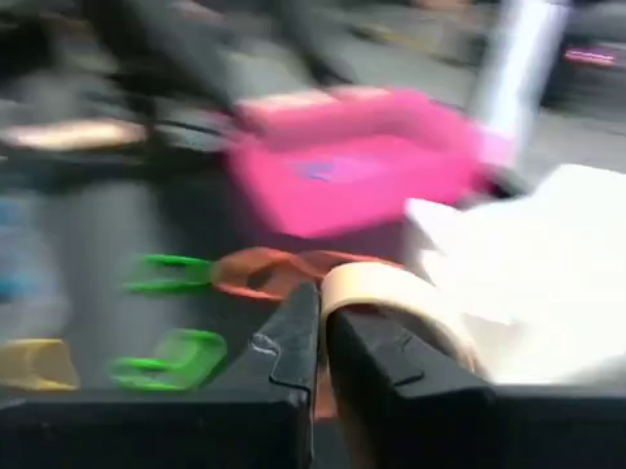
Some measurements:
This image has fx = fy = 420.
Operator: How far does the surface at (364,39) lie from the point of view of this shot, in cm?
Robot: roughly 440.1 cm
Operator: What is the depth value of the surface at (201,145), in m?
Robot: roughly 0.545 m
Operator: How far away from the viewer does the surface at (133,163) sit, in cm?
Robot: roughly 52.4 cm
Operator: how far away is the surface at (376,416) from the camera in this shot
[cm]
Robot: roughly 7.0 cm
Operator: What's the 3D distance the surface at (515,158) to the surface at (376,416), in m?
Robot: roughly 2.605 m
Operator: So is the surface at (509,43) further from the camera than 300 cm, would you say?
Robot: nope
